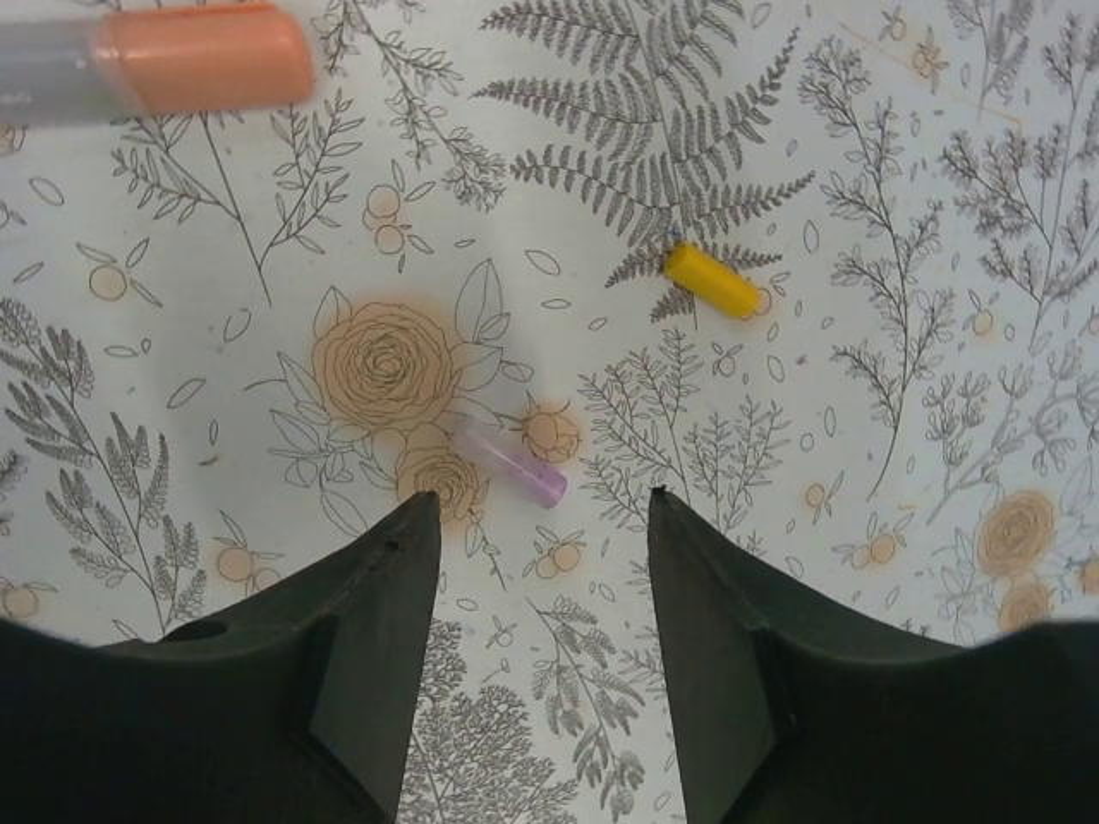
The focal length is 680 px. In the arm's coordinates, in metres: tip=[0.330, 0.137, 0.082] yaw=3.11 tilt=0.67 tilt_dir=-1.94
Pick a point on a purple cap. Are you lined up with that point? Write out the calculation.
Purple cap: pixel (510, 460)
Spot straight below the gripper: (490, 427)
Error right in the image ≈ 0.006 m
Error up in the image ≈ -0.012 m
Image right, in the arm's axes = (cos(yaw), sin(yaw)) = (cos(3.11), sin(3.11)) = (-1.000, 0.032)
Image up, in the arm's axes = (-sin(yaw), cos(yaw)) = (-0.032, -1.000)
Move = error right × image right + error up × image up = 0.006 × (-1.000, 0.032) + (-0.012) × (-0.032, -1.000) = (-0.006, 0.012) m
New position = tip + move = (0.330, 0.137) + (-0.006, 0.012) = (0.324, 0.149) m
Length of the move = √((-0.006)² + 0.012²) = 0.013 m
Lined up (within 0.02 m)? 0.013 < 0.02, so yes
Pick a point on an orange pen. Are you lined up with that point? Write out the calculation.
Orange pen: pixel (174, 59)
Spot straight below the gripper: (490, 427)
Error right in the image ≈ -0.075 m
Error up in the image ≈ 0.098 m
Image right, in the arm's axes = (cos(yaw), sin(yaw)) = (cos(3.11), sin(3.11)) = (-1.000, 0.032)
Image up, in the arm's axes = (-sin(yaw), cos(yaw)) = (-0.032, -1.000)
Move = error right × image right + error up × image up = -0.075 × (-1.000, 0.032) + 0.098 × (-0.032, -1.000) = (0.072, -0.100) m
New position = tip + move = (0.330, 0.137) + (0.072, -0.100) = (0.402, 0.037) m
Length of the move = √(0.072² + (-0.100)²) = 0.123 m
Lined up (within 0.02 m)? 0.123 ≥ 0.02, so no
